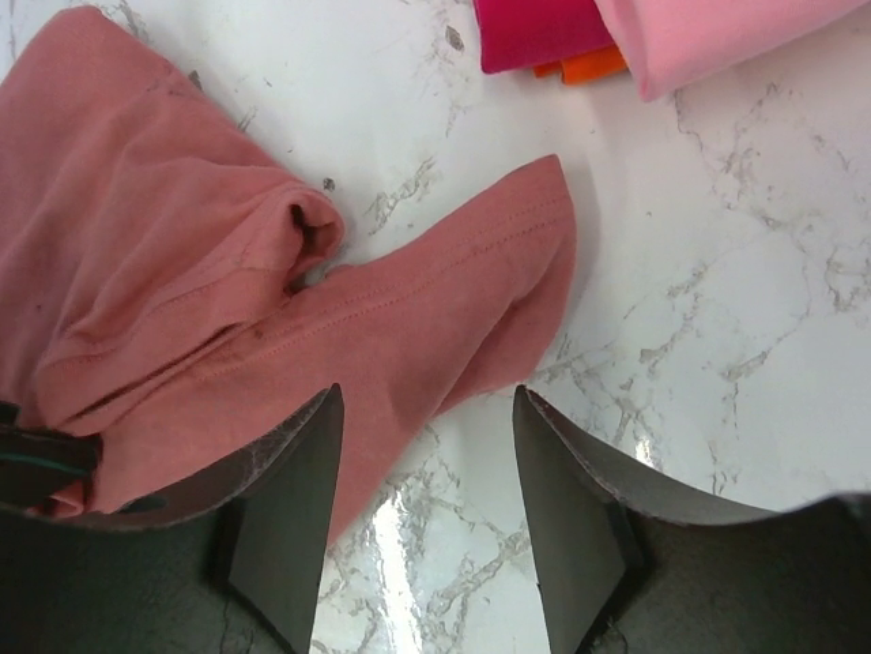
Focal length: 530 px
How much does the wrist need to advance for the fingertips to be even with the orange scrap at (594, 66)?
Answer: approximately 11.2 cm
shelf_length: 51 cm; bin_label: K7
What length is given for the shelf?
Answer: The shelf's length is given as 51 cm.
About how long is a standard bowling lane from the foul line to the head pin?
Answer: It is about 18.3 metres, or 60 feet, long.
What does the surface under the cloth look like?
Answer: It is a white surface with a grey marble pattern.
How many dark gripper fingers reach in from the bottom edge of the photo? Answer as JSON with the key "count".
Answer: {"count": 2}
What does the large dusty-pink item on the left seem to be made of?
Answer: It seems to be made of soft, stitched fabric.
